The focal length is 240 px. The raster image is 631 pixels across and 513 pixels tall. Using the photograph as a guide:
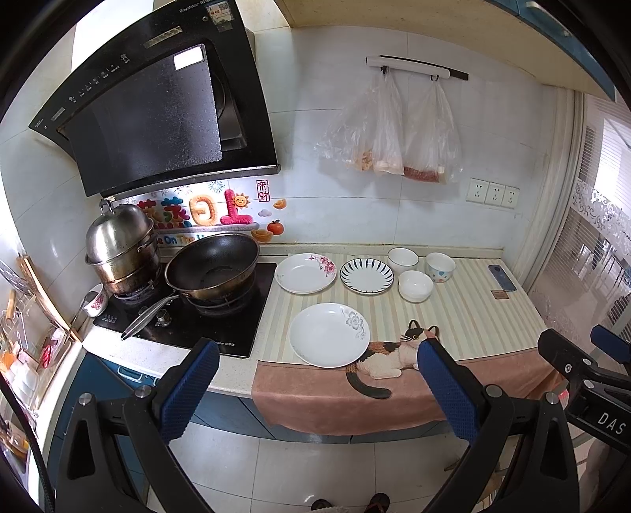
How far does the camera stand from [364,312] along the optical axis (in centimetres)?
68.0

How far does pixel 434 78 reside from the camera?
0.485 metres

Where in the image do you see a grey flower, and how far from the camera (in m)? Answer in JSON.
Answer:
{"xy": [329, 334], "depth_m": 0.623}

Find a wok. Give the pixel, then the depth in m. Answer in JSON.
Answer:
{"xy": [213, 267], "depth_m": 0.755}

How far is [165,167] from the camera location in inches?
20.26

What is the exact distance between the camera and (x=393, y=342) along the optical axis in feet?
1.934

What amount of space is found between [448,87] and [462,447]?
1572 millimetres

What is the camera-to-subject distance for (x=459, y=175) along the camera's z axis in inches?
25.35

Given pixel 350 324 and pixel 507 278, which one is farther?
pixel 507 278

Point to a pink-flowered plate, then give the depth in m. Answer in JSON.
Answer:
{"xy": [305, 273], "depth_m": 0.834}

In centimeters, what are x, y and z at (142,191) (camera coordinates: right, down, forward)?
(-64.2, -27.6, 68.6)

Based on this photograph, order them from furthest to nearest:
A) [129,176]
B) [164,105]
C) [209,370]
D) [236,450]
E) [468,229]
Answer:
1. [236,450]
2. [468,229]
3. [129,176]
4. [164,105]
5. [209,370]

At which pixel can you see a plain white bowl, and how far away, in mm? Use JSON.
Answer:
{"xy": [415, 285], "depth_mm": 725}

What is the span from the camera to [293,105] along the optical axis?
59.9 centimetres

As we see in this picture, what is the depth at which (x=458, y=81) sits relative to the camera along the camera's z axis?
480mm

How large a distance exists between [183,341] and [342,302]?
0.489 metres

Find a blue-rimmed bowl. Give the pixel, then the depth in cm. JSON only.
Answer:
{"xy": [402, 259], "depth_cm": 81.7}

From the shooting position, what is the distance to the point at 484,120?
0.542 m

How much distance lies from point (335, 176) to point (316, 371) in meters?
0.581

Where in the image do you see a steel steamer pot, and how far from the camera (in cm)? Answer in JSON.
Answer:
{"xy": [120, 249], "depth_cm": 57.4}

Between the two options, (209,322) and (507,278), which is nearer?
(209,322)

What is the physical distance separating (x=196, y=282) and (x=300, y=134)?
1.851 ft

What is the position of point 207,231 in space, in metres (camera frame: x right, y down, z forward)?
(-0.444, -0.142, 0.894)
